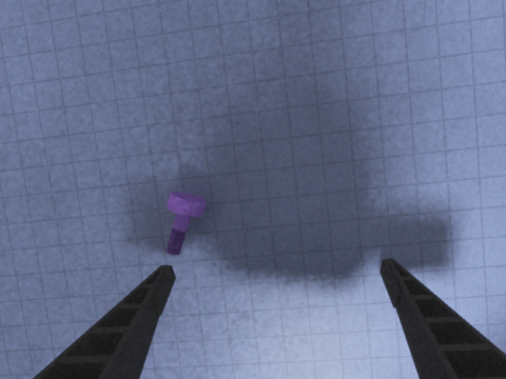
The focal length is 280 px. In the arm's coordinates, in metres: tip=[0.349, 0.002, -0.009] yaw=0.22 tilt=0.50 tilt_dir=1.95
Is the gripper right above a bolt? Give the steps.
Bolt: at (183, 210)
Going straight down, the gripper lands at: (279, 263)
Error right in the image ≈ -0.035 m
Error up in the image ≈ 0.026 m
Image right, in the arm's axes = (cos(yaw), sin(yaw)) = (cos(0.22), sin(0.22)) = (0.976, 0.218)
Image up, in the arm's axes = (-sin(yaw), cos(yaw)) = (-0.218, 0.976)
Move = error right × image right + error up × image up = -0.035 × (0.976, 0.218) + 0.026 × (-0.218, 0.976) = (-0.040, 0.018) m
Goal = tip + move = (0.349, 0.002) + (-0.040, 0.018) = (0.309, 0.020) m
Length of the move = √((-0.040)² + 0.018²) = 0.044 m
Lined up (within 0.02 m)? 0.044 ≥ 0.02, so no
